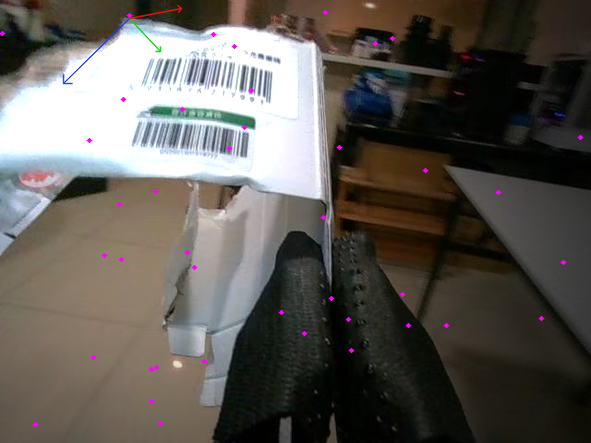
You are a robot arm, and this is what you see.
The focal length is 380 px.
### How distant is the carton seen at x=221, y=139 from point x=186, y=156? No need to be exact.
~9 mm

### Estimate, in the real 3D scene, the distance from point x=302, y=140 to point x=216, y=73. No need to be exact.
~31 mm

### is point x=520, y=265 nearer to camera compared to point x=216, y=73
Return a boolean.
False

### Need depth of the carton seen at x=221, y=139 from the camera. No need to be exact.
~91 mm

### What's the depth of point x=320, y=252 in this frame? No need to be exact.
~89 mm

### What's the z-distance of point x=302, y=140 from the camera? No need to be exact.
~98 mm

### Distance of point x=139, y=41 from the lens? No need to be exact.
~103 mm

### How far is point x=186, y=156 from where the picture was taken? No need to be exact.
~87 mm

